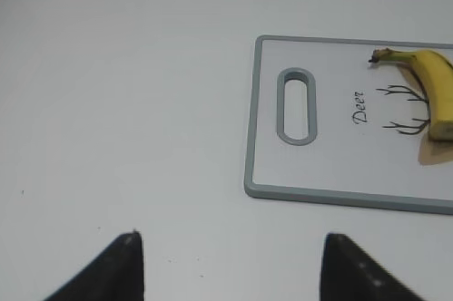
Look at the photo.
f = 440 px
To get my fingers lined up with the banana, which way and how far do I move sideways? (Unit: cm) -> Right 20.9 centimetres
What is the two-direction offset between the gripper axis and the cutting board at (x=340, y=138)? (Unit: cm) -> Right 11.1 centimetres, down 7.1 centimetres
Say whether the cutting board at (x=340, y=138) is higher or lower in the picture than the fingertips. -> Higher
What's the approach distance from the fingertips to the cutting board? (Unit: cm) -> About 31.2 centimetres
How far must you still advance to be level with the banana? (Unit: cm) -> About 32.9 centimetres
